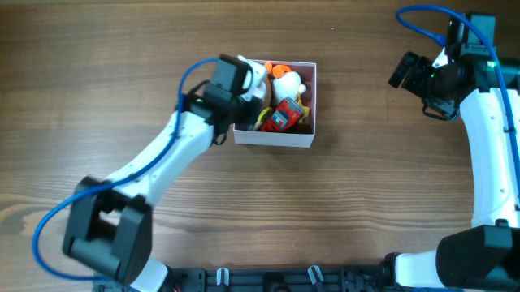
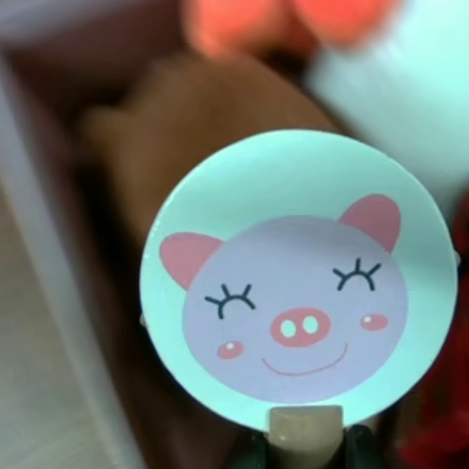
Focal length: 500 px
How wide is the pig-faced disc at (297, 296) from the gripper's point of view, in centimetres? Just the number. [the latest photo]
5.3
